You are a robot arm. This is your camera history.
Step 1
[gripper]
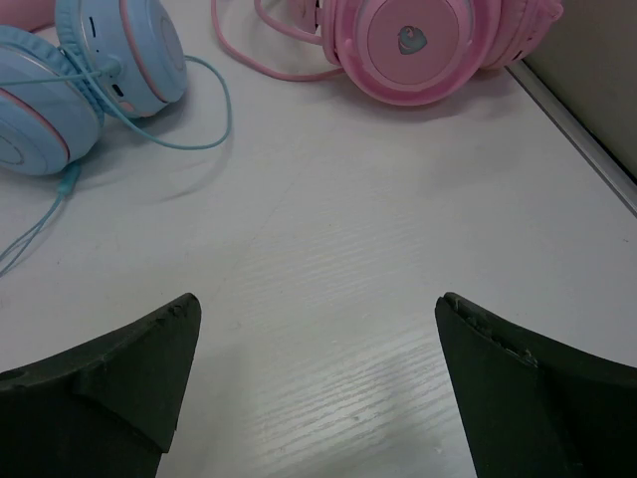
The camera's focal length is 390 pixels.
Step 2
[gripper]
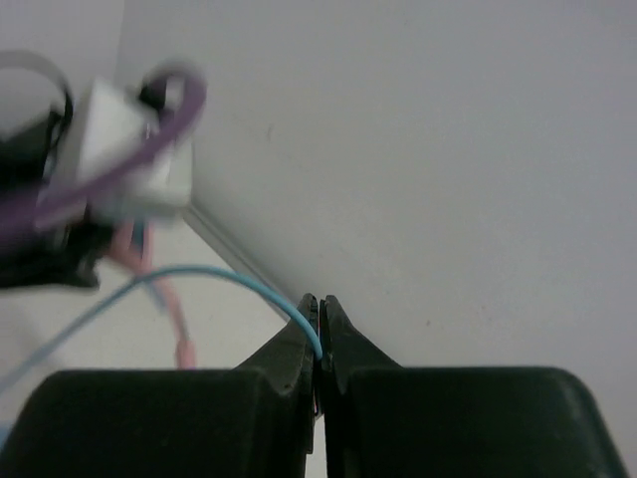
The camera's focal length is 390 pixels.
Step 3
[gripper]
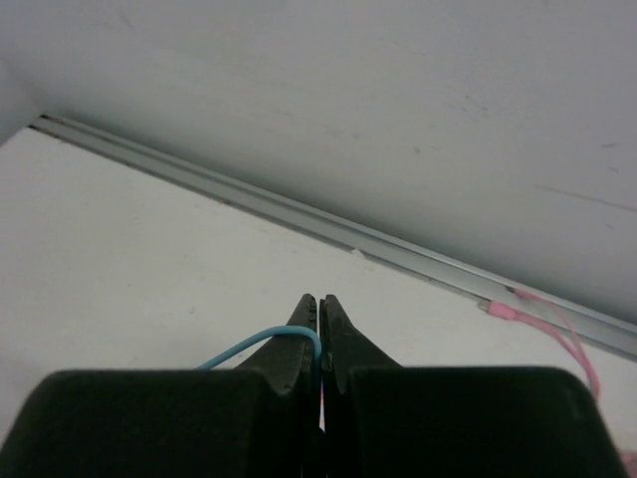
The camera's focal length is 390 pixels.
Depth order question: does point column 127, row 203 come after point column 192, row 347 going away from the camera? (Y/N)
Y
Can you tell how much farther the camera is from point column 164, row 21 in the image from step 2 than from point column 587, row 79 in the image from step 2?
It's 0.261 m deeper.
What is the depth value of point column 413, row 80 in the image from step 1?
Around 0.251 m.
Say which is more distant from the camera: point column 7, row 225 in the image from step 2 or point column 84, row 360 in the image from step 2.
Point column 84, row 360 in the image from step 2 is deeper.
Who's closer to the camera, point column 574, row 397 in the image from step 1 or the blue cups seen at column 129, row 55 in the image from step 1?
Closer: point column 574, row 397 in the image from step 1
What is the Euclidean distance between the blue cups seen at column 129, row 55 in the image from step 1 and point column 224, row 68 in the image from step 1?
Around 0.097 m.
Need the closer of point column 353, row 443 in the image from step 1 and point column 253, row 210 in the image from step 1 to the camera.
The nearer one is point column 353, row 443 in the image from step 1.
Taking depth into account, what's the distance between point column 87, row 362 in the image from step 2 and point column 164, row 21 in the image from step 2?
Around 0.570 m, point to point.
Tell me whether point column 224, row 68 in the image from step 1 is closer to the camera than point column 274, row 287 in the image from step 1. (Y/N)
N
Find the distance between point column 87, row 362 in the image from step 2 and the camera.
0.466 m or so.
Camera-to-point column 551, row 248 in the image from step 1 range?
Somewhere near 0.229 m.
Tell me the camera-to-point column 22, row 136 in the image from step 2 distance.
Looks like 0.181 m.
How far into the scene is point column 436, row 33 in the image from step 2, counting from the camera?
Depth: 0.472 m.
